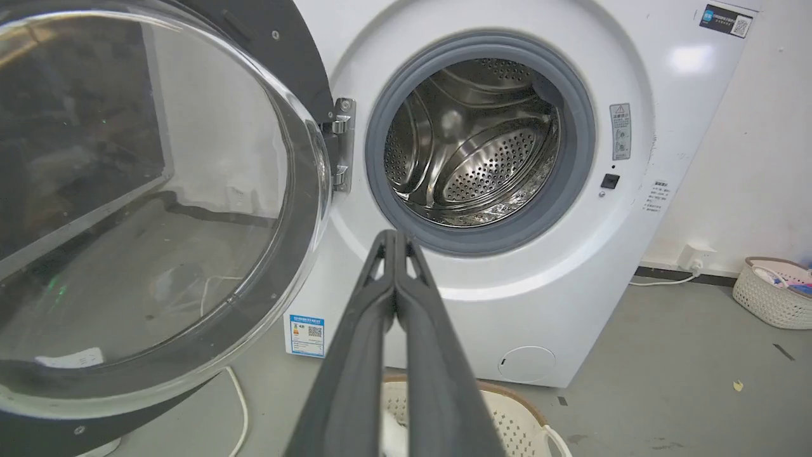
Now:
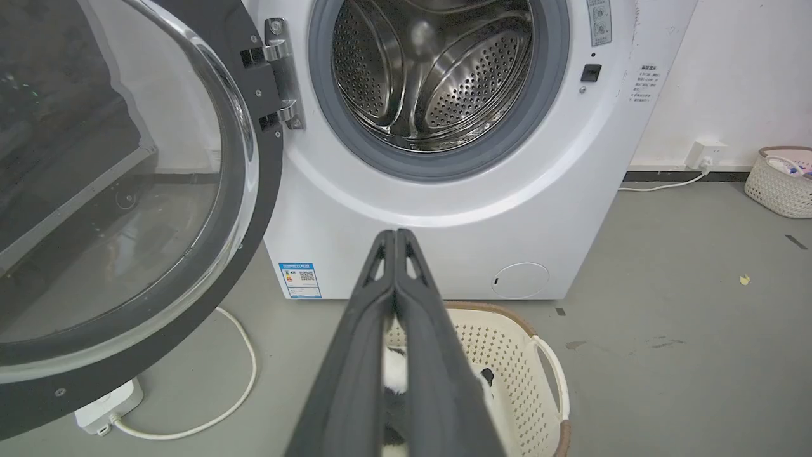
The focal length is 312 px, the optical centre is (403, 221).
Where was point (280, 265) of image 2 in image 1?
[291, 317]
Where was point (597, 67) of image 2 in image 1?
[616, 177]
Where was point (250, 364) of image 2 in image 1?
[241, 421]
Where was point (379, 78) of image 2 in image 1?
[406, 150]
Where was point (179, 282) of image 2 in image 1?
[219, 327]
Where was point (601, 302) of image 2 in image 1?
[602, 395]
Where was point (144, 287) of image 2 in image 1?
[181, 328]
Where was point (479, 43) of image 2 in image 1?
[501, 135]
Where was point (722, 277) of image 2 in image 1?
[717, 381]
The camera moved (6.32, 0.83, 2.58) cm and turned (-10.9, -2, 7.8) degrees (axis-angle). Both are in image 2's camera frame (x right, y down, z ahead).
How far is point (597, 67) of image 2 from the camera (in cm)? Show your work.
Same point in image 1: (616, 177)
Lens distortion: small
With the camera's turn undone = (616, 177) rotated by (10.9, 2, -7.8) degrees = (632, 80)
Parallax in x = 632 - 597 = 35 px
Pixels from centre = 632 - 403 = 229 px
Depth = (focal length × move right - pixels from centre × move ahead) / parallax = (312 × 6.32 - 229 × 2.58) / 35 = (1971.84 - 590.82) / 35 = 1381.02 / 35 = 39.5 cm
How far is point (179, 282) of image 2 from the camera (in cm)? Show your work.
Same point in image 1: (219, 327)
Lens distortion: small
With the camera's turn undone = (219, 327) rotated by (10.9, 2, -7.8) degrees = (253, 284)
Parallax in x = 253 - 179 = 74 px
Pixels from centre = 253 - 403 = -150 px
Depth = (focal length × move right - pixels from centre × move ahead) / parallax = (312 × 6.32 - (-150) × 2.58) / 74 = (1971.84 - (-387)) / 74 = 2358.84 / 74 = 31.9 cm
